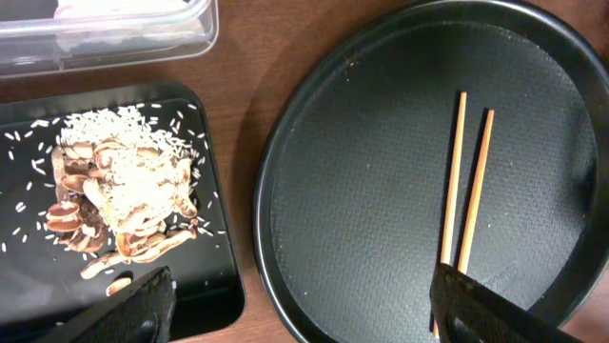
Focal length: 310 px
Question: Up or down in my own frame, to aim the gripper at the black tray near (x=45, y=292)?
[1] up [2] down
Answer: 2

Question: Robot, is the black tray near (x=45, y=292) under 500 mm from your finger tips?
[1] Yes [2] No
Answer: 1

